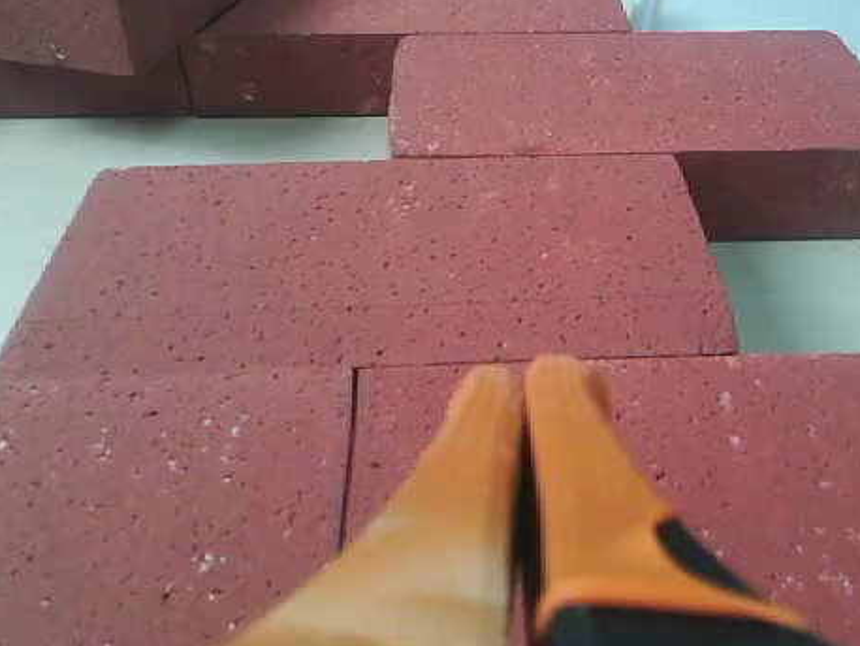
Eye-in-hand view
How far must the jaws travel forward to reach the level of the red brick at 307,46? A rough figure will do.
About 0.38 m.

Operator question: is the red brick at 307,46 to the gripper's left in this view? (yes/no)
Yes.

